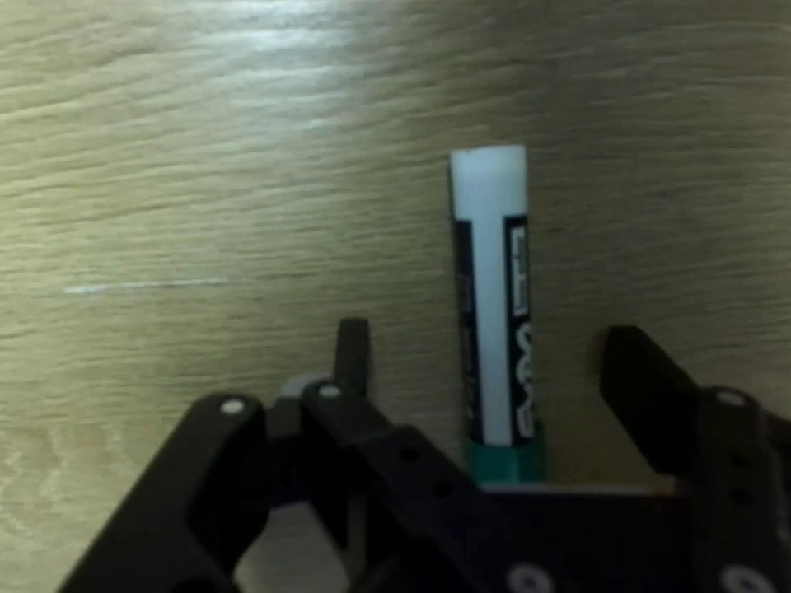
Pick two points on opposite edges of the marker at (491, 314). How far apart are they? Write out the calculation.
Actual span ≈ 1.9 cm
Edges: (461, 317), (531, 312)
Span in pixels = √((531 − 461)² + (317 − 312)²) = 70 px
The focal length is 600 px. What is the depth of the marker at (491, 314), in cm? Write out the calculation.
Distance = focal length × actual span ÷ span in pixels = 600 × 1.9 ÷ 70 = 16.3 cm
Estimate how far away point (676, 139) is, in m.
0.170
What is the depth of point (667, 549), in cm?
8.4
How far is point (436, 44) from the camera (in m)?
0.163
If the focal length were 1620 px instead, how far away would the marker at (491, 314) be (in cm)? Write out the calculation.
Distance = focal length × actual span ÷ span in pixels = 1620 × 1.9 ÷ 70 = 44.0 cm
